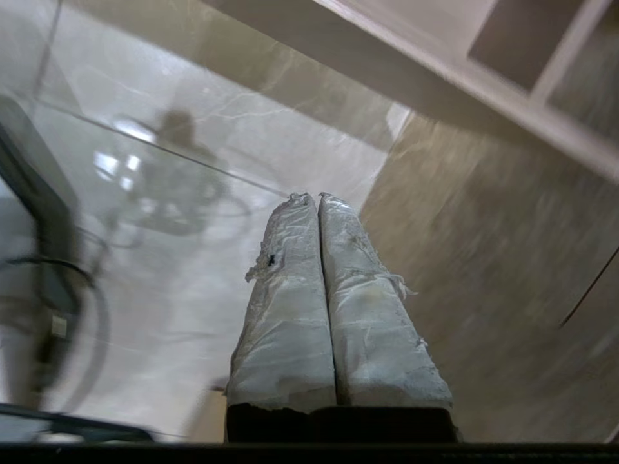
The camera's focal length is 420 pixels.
- How far is the point at 305,60 from where the picture was taken (inches)? Roughly is fine.
= 27
- depth from camera for the point at 355,140
Answer in inches. Roughly is fine.
= 30
- How far is the point at 82,230 from where the picture was taken (inches)? Roughly is fine.
= 28
- I'd like the distance from the camera to the point at 189,253. Answer in inches. Roughly is fine.
= 30
- Depth estimate for the point at 186,432, please. Answer in inches. Roughly is fine.
= 37
